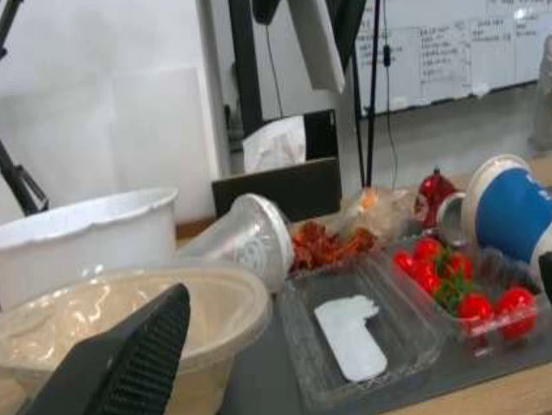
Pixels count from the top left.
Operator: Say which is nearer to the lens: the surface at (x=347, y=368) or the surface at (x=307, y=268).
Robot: the surface at (x=347, y=368)
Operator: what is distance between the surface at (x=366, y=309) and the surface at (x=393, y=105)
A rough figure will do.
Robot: 244 centimeters
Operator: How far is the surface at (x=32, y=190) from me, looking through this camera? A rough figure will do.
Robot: 70 centimeters
